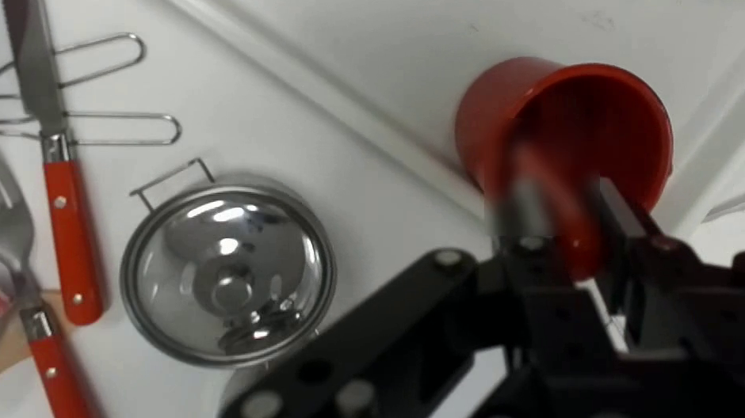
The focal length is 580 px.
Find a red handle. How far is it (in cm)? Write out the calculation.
Pixel: (68, 206)
Edge pixels: (62, 161), (86, 324)
Span in pixels = sqrt((86 - 62)**2 + (324 - 161)**2) = 165 px
True span ~ 8.2 cm
Distance = focal length * true span / span in pixels = 580 * 8.2 / 165 = 28.8 cm
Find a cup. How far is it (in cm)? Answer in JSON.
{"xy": [561, 125], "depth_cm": 32.5}
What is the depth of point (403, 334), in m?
0.10
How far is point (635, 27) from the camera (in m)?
0.33
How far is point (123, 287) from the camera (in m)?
0.27
